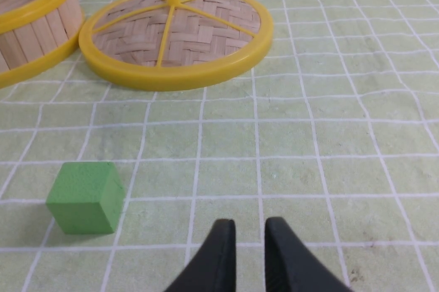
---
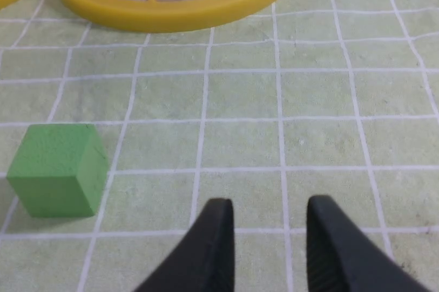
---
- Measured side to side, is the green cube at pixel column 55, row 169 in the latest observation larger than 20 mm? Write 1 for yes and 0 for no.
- 1
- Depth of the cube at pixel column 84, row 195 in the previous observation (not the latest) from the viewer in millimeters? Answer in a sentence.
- The cube at pixel column 84, row 195 in the previous observation (not the latest) sits 239 mm from the camera.
